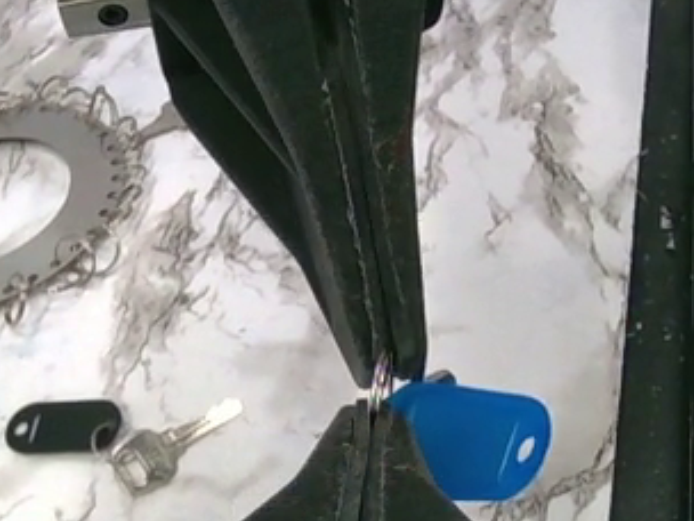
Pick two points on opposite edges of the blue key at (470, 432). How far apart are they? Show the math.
True span ~ 2.0 cm
Opposite edges: (470, 389), (470, 499)
Span in the image = 499 - 389 = 110 px
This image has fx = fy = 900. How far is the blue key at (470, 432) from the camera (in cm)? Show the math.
Depth = focal length * true span / span in the image = 900 * 2.0 / 110 = 16.4 cm
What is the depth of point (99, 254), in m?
0.407
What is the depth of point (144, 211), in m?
0.422
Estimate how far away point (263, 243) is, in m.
0.405
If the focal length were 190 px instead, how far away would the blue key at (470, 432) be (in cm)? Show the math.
Depth = focal length * true span / span in the image = 190 * 2.0 / 110 = 3.5 cm
